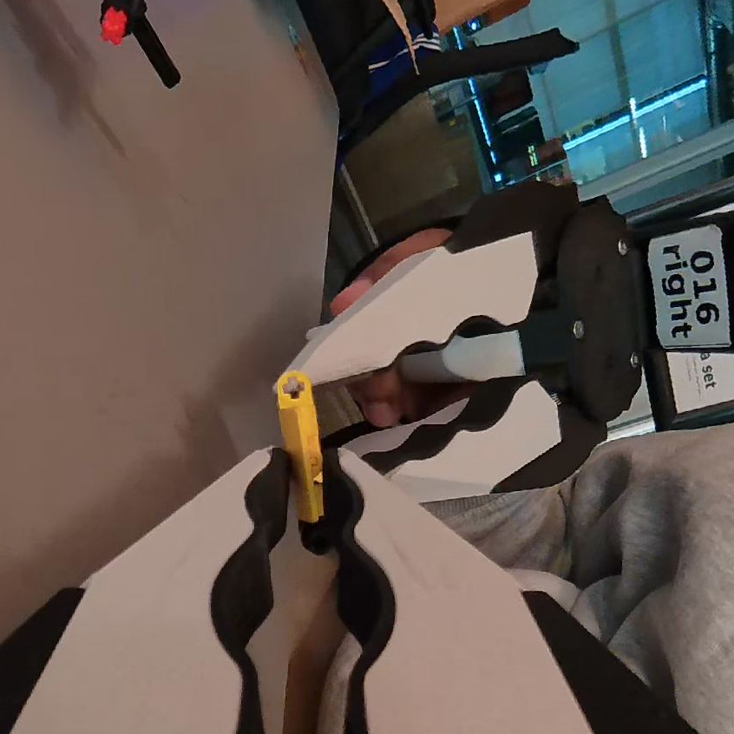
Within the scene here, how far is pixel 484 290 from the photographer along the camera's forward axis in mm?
215

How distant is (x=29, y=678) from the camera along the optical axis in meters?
0.072

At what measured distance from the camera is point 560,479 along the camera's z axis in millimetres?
239

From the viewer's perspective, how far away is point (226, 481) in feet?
0.382

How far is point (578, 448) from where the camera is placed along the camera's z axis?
0.249 metres

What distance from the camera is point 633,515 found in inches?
14.03

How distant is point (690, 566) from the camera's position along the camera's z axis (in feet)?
1.003

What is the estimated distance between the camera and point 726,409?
80.1 centimetres

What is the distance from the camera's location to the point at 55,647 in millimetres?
77
